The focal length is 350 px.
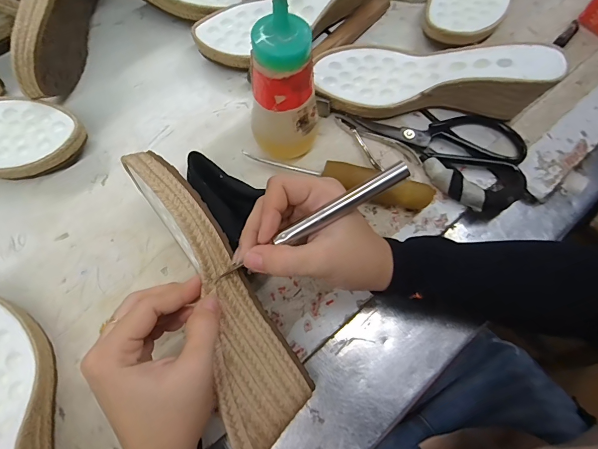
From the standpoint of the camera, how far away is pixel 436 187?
355mm

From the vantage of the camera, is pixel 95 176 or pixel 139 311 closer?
pixel 139 311

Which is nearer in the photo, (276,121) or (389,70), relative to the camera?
(276,121)

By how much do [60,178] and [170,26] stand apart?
0.22 m

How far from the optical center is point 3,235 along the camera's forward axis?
0.33m

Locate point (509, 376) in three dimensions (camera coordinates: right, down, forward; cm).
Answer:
(27.0, 19.5, 45.4)

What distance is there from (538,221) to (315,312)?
0.813 ft

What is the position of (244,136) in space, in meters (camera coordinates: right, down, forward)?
(-0.056, -0.091, 0.367)

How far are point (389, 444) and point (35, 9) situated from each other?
1.962 feet

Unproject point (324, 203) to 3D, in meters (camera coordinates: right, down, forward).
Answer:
(0.017, -0.015, 0.245)

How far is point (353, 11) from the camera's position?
42.1cm

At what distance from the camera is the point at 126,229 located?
0.33 meters

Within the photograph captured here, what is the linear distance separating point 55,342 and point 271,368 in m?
0.19

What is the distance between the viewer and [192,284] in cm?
24.4

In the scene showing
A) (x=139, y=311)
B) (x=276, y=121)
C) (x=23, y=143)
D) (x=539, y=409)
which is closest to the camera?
(x=139, y=311)

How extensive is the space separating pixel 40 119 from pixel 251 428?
348 mm

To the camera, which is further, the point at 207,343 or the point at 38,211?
the point at 38,211

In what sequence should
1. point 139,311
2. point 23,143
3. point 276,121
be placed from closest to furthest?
point 139,311
point 276,121
point 23,143

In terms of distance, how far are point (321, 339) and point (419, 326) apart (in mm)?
94

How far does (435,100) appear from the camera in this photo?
37.0cm

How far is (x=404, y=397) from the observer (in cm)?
30.0

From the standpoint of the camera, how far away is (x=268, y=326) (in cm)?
26.5

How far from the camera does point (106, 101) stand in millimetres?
391
